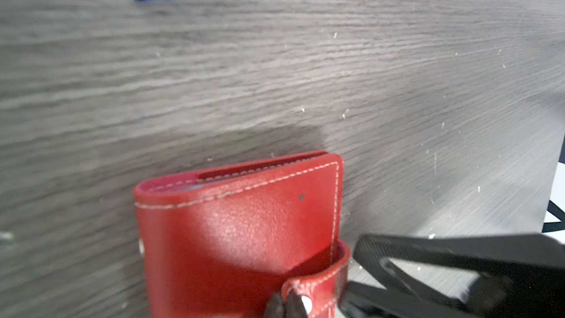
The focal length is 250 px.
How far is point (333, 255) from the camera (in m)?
0.104
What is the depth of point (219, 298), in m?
0.076
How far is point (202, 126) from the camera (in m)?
0.080
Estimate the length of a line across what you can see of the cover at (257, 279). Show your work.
Real size ~ 7.0 cm
Edges: (148, 297), (347, 265)
Apparent size = sqrt((347 - 148)**2 + (297 - 265)**2) = 202 px
